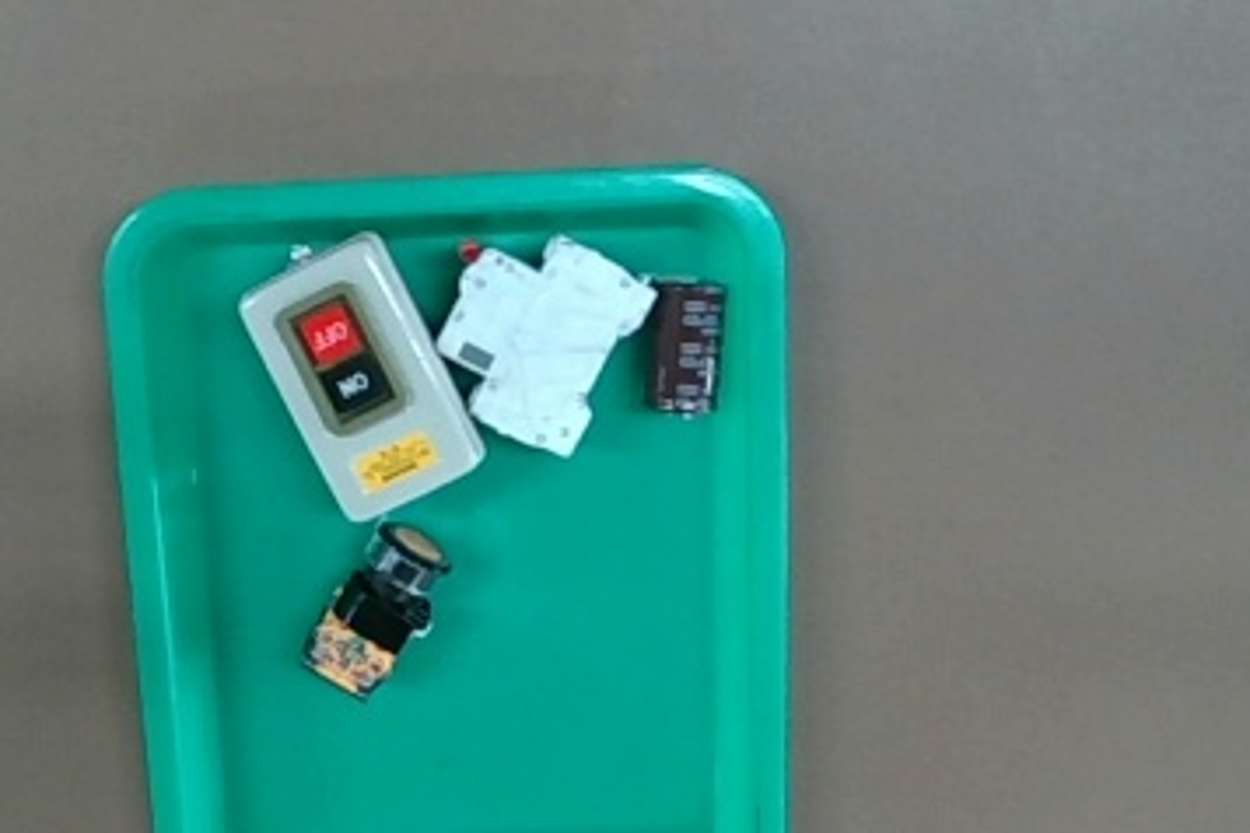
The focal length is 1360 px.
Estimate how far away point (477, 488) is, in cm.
56.7
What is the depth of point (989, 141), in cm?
54.1
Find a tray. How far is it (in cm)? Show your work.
Pixel: (554, 789)
Endpoints: (130, 583), (784, 559)
Size in the image = sqrt((784 - 130)**2 + (583 - 559)**2) = 654 px
Real size ~ 26.6 cm
Depth = focal length * real size / size in the image = 1360 * 26.6 / 654 = 55.3 cm
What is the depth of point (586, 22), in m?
0.534
